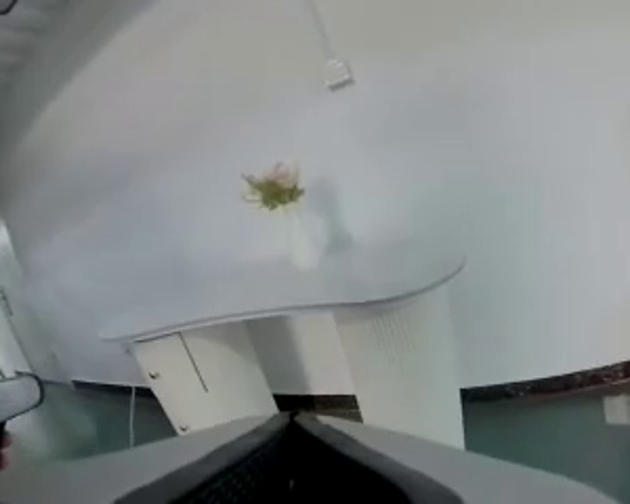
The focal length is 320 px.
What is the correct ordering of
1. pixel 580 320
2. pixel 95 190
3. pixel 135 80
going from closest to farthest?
pixel 580 320, pixel 135 80, pixel 95 190

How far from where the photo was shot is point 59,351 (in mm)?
2178

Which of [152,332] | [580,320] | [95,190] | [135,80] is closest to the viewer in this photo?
[152,332]

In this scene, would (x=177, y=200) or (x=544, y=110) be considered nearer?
(x=544, y=110)

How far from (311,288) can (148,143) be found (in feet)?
3.699

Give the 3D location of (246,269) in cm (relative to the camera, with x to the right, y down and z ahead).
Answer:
(-28.6, 7.5, 130.7)

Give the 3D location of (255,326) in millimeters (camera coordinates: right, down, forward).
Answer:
(-260, 327, 1351)

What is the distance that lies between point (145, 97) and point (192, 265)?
2.664ft

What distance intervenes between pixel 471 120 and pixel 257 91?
0.749 metres

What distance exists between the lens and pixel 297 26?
3.228 feet

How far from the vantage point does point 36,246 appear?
1.904 metres

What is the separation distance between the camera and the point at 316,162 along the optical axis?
1.095 meters

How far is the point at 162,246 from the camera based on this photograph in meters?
1.435

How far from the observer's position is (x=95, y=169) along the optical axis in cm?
147.2

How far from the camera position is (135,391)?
1.859m

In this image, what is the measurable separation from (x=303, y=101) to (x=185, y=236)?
2.557ft

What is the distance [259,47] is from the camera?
104.5 centimetres

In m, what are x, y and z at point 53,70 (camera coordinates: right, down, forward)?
(-1.573, -1.118, 1.423)

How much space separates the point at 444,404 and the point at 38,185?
2.569m

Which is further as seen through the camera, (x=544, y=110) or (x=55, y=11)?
(x=55, y=11)

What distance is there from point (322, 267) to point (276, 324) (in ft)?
1.775

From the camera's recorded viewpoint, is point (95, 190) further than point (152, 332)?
Yes

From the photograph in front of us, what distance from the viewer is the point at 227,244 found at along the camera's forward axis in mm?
1305
